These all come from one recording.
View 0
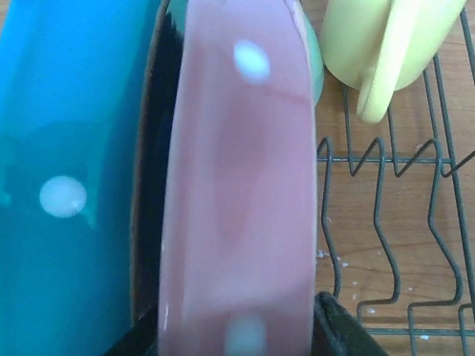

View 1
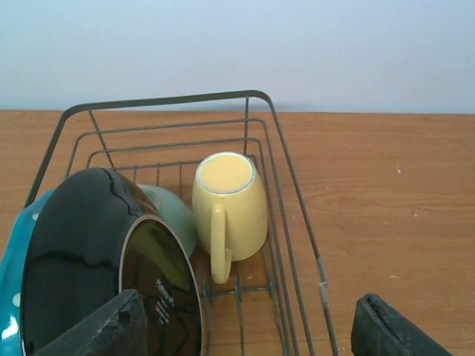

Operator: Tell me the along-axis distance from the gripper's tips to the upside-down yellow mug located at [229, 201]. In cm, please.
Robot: ~22.9 centimeters
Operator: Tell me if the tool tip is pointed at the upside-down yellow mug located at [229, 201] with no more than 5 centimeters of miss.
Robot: No
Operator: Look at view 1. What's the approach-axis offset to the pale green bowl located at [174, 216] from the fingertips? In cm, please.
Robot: ~26.1 centimeters
